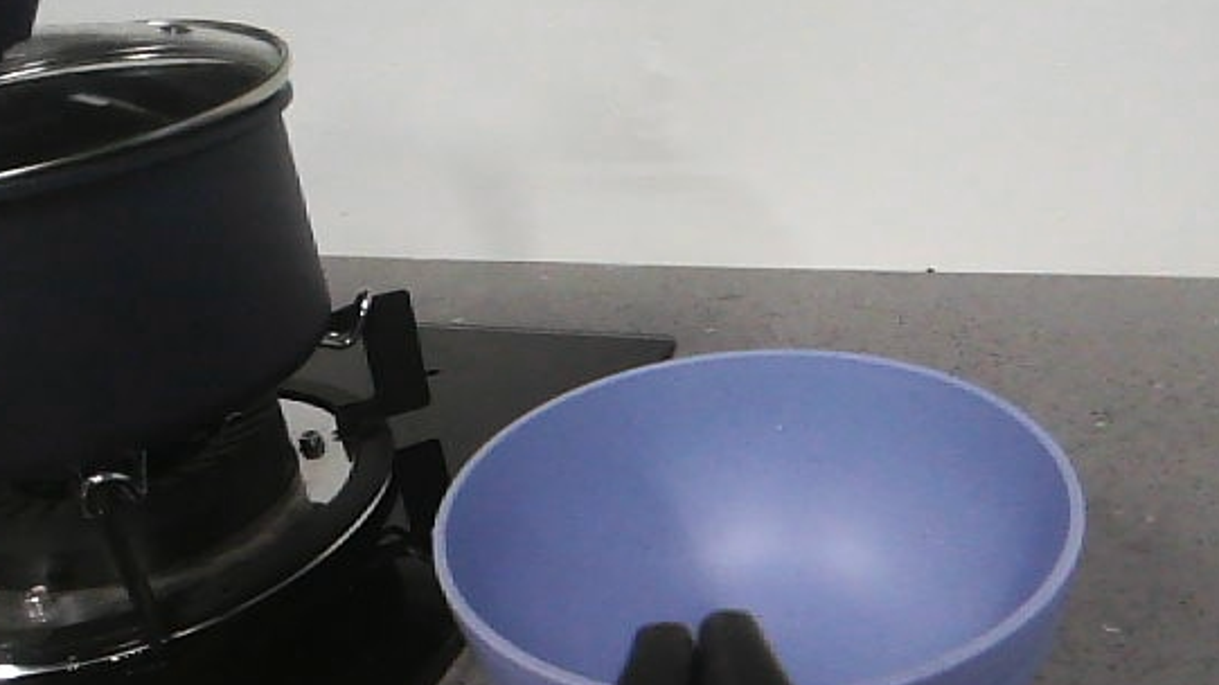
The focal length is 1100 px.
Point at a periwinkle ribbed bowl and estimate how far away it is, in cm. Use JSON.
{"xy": [868, 503], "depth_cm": 32.1}
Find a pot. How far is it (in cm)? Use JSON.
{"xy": [147, 289], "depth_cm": 30.2}
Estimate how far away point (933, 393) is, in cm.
30.3
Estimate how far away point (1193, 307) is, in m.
0.49
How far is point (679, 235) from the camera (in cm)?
59.8
